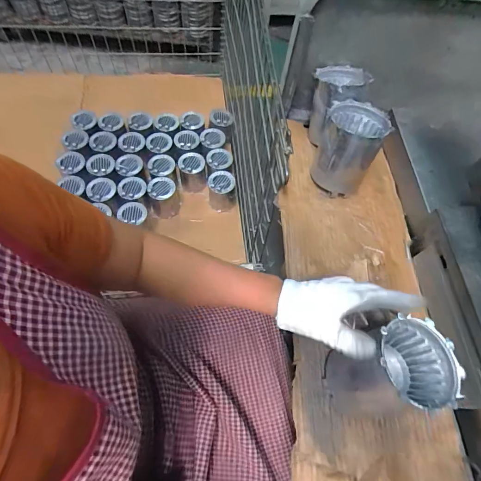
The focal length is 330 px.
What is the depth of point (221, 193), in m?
1.09
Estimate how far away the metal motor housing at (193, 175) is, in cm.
115.7
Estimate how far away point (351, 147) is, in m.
0.50
